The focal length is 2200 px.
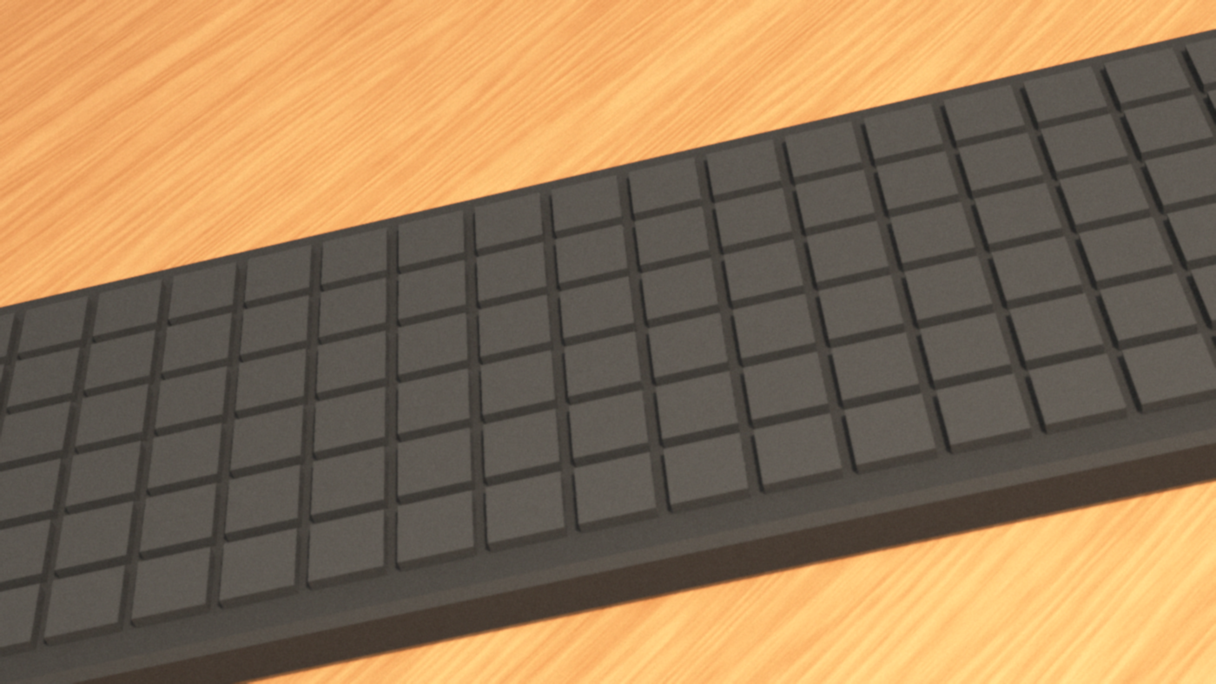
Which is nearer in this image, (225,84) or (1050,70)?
(1050,70)

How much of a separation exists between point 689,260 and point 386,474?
86 mm

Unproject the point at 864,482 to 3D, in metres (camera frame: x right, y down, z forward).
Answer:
(0.051, 0.028, 0.439)

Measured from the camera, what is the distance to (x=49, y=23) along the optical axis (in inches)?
26.59

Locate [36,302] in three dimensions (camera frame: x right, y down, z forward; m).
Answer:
(-0.142, -0.010, 0.547)

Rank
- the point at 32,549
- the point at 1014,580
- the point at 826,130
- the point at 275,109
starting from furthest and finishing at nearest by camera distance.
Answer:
the point at 275,109, the point at 826,130, the point at 32,549, the point at 1014,580

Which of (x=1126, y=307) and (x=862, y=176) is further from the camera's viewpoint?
(x=862, y=176)

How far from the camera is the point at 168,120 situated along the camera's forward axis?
0.620 meters

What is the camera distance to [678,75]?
0.580 metres

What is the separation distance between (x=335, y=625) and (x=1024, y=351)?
5.94 inches

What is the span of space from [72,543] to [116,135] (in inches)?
7.05

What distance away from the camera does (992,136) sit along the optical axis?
0.506m

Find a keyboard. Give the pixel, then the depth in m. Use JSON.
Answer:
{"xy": [619, 381], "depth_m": 0.473}

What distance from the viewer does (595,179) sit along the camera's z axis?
1.744ft

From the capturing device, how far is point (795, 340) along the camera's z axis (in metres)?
0.469

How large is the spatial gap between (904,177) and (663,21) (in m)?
0.123

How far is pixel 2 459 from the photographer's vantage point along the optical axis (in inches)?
19.73

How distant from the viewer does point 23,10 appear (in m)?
0.685
